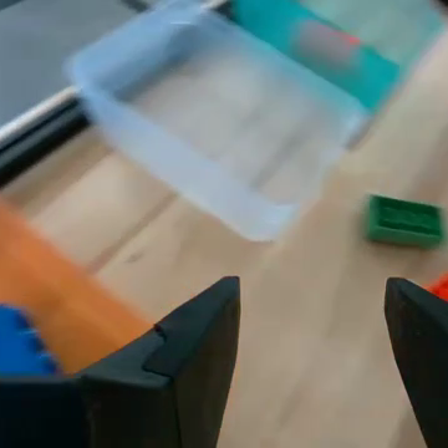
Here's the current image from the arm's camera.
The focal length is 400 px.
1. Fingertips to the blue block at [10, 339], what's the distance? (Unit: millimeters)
190 mm
